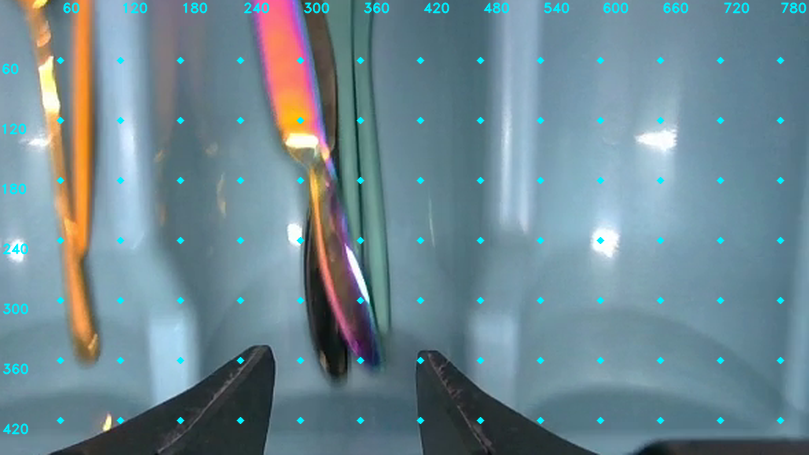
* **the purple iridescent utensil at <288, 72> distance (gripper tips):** 0.13 m
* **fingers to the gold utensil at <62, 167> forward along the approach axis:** 0.10 m
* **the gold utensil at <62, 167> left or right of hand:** Left
